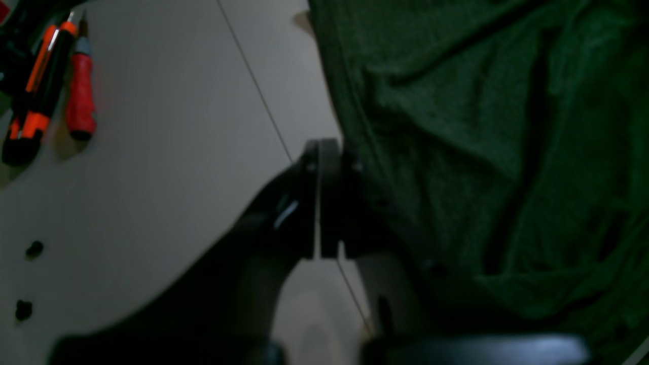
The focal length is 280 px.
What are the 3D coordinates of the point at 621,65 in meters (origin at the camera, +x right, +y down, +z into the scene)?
(0.226, -0.093, 0.208)

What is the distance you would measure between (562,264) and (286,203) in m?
0.200

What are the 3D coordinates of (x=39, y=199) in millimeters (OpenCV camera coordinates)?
(-237, 11, 220)

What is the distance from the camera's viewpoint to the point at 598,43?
0.214 m

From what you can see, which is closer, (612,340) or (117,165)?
(612,340)

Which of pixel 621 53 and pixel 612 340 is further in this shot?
pixel 621 53

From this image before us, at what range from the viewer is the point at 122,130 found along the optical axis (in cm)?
22.8

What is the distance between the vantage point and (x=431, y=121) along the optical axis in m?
0.207

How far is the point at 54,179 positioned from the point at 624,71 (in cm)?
46.1

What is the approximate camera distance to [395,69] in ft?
0.721

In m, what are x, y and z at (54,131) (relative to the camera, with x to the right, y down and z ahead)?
(-0.236, -0.047, 0.232)

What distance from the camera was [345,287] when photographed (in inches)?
7.49

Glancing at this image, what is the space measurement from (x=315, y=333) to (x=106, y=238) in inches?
6.85

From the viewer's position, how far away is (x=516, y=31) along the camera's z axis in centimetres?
21.9

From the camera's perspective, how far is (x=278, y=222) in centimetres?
7.8

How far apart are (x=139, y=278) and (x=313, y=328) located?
0.133 meters

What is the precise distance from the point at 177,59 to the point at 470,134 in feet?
0.822

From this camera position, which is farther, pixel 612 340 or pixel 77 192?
pixel 77 192

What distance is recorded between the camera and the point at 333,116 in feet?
0.713

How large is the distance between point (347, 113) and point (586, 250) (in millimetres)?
191

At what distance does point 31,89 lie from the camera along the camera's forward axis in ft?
0.727
